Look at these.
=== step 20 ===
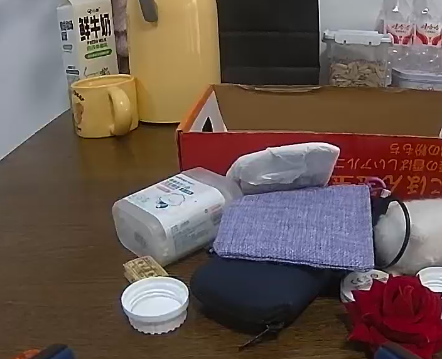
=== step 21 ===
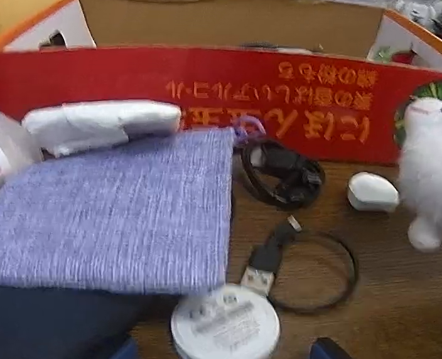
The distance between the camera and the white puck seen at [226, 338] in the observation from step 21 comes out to 164mm.
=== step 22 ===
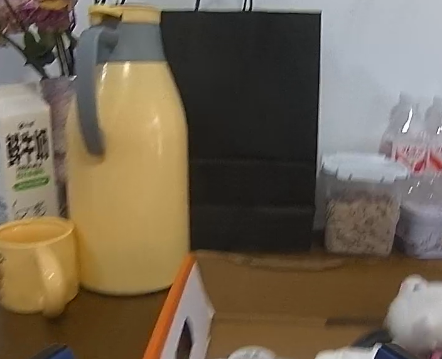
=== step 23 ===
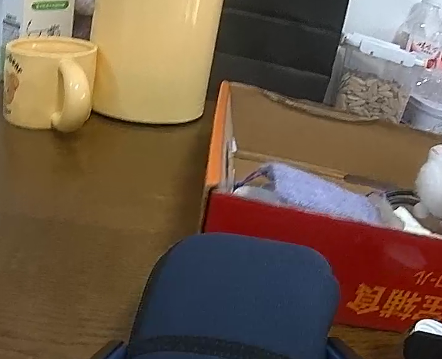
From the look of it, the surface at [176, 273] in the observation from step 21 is 149mm from the camera.
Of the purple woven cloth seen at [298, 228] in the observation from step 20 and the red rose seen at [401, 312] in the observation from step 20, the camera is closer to the red rose.
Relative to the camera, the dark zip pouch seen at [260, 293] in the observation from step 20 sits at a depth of 262mm.
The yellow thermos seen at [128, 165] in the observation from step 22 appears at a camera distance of 481mm.
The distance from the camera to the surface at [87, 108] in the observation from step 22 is 432mm.
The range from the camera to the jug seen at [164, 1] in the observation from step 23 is 448mm.
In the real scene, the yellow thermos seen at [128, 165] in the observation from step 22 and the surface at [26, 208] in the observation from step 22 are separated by 186mm, point to point.
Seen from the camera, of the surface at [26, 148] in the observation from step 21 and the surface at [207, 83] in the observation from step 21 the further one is the surface at [207, 83] in the observation from step 21.
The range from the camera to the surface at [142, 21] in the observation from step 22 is 484mm.
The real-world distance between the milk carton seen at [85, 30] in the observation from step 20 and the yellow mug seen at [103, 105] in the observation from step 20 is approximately 182mm.
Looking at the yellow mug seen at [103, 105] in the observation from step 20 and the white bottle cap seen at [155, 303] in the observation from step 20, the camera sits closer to the white bottle cap.
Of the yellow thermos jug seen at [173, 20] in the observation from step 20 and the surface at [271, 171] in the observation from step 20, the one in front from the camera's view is the surface at [271, 171] in the observation from step 20.
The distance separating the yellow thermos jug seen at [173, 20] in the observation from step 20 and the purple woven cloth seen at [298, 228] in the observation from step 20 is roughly 455mm.
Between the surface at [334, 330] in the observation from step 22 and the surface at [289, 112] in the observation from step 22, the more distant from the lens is the surface at [289, 112] in the observation from step 22.
